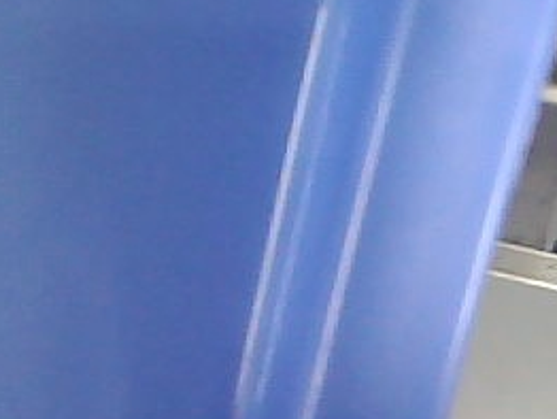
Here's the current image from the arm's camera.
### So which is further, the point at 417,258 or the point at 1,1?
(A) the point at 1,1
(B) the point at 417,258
A

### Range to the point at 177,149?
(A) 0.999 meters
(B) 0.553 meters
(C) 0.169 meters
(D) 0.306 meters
C

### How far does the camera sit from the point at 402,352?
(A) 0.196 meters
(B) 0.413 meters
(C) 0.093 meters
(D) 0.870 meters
C

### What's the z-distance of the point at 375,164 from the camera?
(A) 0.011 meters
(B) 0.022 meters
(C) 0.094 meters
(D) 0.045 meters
C

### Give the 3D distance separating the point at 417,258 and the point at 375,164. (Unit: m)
0.009 meters

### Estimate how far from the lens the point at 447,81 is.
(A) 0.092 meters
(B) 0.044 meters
A

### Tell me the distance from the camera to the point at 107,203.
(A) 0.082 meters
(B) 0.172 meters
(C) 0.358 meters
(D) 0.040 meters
B

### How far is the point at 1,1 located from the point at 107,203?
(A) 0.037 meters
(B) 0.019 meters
A

